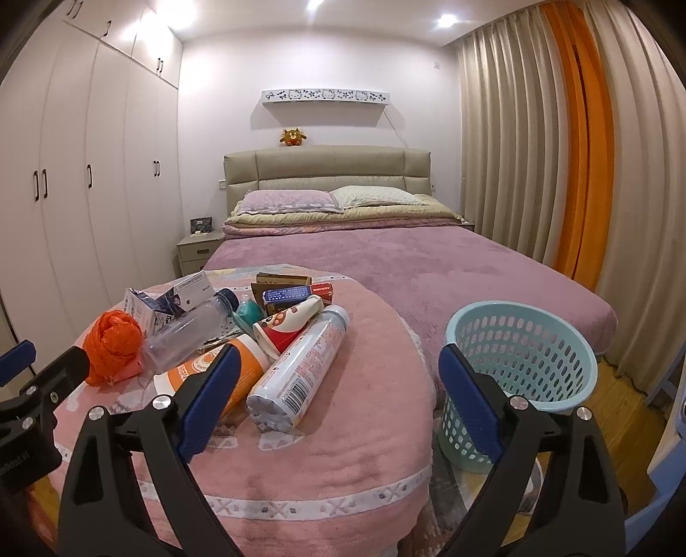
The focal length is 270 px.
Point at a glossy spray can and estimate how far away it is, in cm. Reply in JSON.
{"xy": [300, 364], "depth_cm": 22.8}
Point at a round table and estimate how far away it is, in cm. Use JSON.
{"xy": [343, 429], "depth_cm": 21.3}
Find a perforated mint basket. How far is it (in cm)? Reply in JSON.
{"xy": [523, 369], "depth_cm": 42.3}
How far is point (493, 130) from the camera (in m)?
1.792
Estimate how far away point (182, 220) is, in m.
2.113
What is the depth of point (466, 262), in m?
1.131
